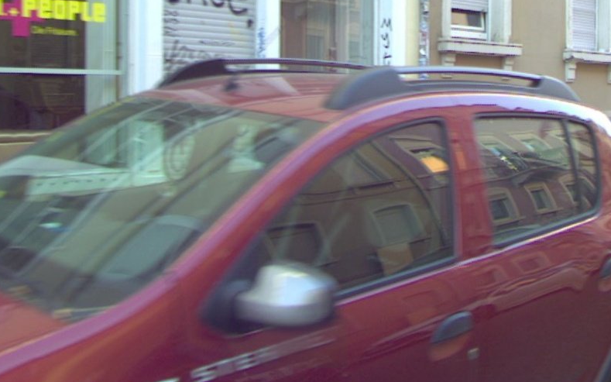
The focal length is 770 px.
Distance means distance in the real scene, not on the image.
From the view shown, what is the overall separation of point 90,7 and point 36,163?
140 inches

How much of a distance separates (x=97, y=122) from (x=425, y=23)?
227 inches

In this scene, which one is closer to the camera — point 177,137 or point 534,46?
point 177,137

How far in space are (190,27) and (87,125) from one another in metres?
3.86

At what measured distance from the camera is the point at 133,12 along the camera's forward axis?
6079mm

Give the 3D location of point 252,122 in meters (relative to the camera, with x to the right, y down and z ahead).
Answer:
(-0.16, -0.19, 2.25)

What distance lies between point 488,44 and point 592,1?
118 inches

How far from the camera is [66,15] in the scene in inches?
224

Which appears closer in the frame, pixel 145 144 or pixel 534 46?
pixel 145 144

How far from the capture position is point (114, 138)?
2494mm

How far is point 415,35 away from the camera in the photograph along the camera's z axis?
8.08 m

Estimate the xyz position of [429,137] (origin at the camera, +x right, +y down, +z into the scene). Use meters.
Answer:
(0.40, -0.17, 2.52)

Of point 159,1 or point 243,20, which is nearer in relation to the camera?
point 159,1

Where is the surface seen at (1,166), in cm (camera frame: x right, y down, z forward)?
(-109, -8, 273)

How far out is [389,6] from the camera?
7.91 meters

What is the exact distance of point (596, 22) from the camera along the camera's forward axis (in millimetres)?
10843

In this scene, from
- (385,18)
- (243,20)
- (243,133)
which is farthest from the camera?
(385,18)

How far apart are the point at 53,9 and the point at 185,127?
12.2ft

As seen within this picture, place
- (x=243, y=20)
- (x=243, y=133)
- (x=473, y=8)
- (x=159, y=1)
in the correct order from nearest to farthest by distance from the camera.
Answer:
(x=243, y=133), (x=159, y=1), (x=243, y=20), (x=473, y=8)

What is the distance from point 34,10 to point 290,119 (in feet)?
12.9

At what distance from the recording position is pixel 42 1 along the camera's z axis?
557 centimetres

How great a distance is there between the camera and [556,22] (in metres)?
9.84

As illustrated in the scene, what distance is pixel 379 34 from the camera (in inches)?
317
